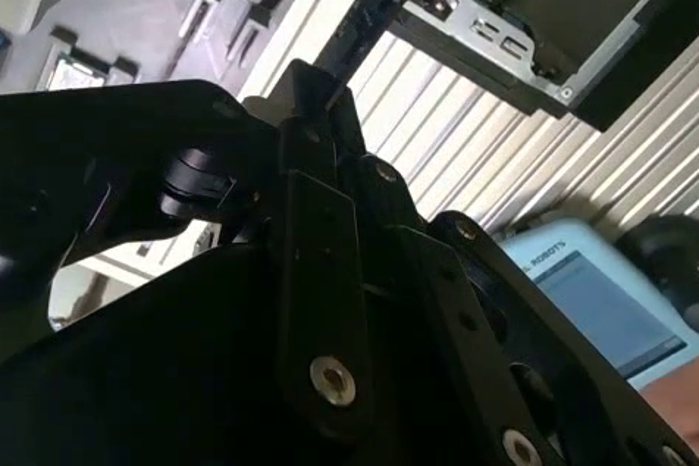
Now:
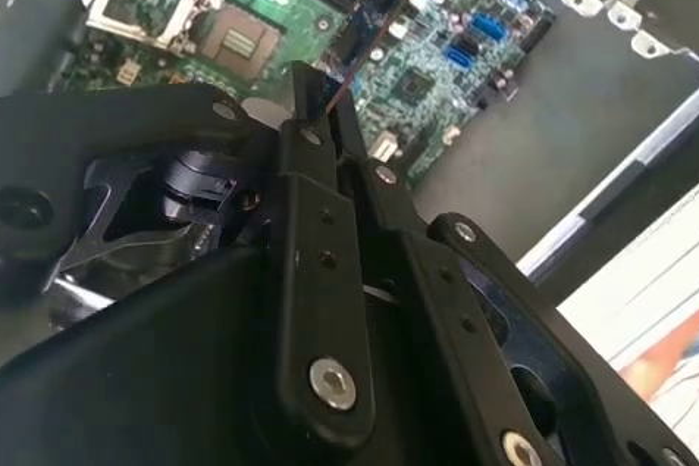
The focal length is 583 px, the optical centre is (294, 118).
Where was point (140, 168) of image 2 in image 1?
on the gripper
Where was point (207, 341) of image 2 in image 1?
on the gripper
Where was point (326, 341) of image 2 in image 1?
on the gripper
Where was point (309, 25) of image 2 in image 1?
out of view
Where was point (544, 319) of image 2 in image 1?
on the gripper
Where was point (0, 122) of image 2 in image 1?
on the gripper
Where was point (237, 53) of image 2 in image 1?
out of view
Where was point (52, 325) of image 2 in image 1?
on the gripper
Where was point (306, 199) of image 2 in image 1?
on the gripper
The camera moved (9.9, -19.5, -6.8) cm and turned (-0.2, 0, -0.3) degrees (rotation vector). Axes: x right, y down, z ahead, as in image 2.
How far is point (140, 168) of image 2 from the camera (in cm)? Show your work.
Same point in image 1: it moves with the camera, so can't triangulate
Estimated depth ≈ 9.6 cm
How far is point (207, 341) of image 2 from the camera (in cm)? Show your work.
Same point in image 1: it moves with the camera, so can't triangulate
Estimated depth ≈ 7.0 cm
